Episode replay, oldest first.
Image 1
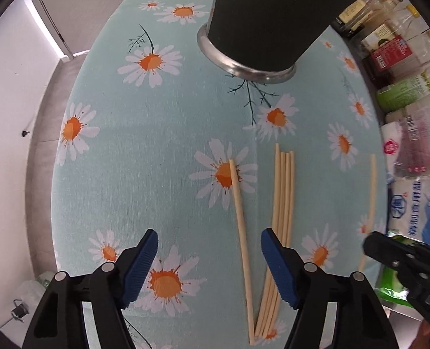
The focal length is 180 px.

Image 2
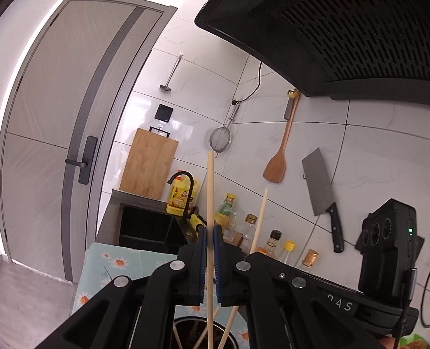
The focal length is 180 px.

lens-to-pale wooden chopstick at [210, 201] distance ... 12.8 cm
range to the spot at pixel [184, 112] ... 99.9 cm
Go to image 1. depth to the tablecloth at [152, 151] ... 13.5 cm
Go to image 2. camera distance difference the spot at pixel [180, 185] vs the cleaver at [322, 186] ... 60.1 cm
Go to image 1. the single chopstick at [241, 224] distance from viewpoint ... 13.9 cm
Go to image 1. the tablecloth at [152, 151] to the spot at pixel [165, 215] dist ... 5.1 cm
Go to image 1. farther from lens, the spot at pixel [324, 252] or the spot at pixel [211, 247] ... the spot at pixel [324, 252]
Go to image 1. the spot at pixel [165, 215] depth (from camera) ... 13.1 cm
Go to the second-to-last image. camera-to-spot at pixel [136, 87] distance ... 13.9 cm
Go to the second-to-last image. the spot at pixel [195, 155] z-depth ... 14.1 cm
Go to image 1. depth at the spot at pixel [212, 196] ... 14.0 cm
